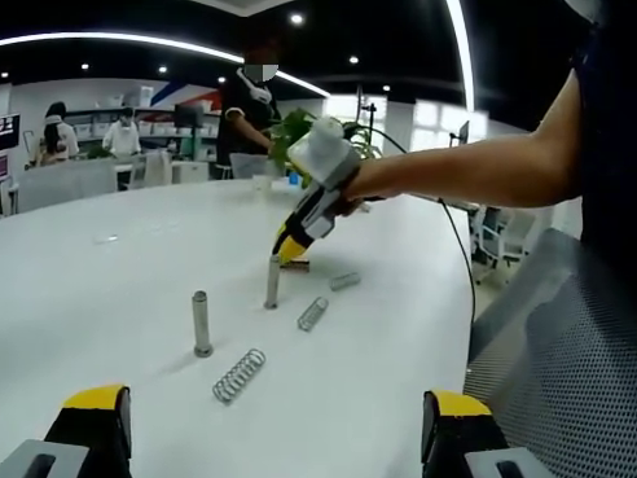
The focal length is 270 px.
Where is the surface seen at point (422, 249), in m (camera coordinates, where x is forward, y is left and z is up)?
(0.612, -0.246, -0.020)

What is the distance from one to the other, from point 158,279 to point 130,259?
0.299 ft

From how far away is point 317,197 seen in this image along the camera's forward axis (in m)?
0.384

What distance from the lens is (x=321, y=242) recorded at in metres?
0.542

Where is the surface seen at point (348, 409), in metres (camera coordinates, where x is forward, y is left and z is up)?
(0.172, -0.026, -0.124)

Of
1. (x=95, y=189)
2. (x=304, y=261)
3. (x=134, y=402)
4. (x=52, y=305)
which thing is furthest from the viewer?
(x=95, y=189)

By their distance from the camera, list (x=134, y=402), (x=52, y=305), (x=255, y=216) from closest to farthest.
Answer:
1. (x=134, y=402)
2. (x=52, y=305)
3. (x=255, y=216)

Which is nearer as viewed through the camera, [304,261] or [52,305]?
[52,305]

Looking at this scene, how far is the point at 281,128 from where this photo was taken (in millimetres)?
851

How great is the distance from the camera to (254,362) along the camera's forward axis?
0.667ft

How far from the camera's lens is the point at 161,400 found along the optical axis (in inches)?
5.67

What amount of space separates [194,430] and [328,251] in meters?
0.388

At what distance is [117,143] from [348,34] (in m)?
3.529

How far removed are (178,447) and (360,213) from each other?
2.795ft

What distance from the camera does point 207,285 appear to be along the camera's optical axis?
31.6 cm

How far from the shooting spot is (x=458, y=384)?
206 millimetres

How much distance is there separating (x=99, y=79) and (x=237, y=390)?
5.200m

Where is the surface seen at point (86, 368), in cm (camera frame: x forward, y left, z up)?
(14.3, 18.6, -10.2)

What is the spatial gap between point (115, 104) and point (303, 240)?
5.024 m

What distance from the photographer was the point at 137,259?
1.152 feet

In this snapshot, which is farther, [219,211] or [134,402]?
[219,211]

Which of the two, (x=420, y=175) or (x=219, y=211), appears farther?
(x=219, y=211)

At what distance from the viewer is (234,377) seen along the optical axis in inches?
7.15
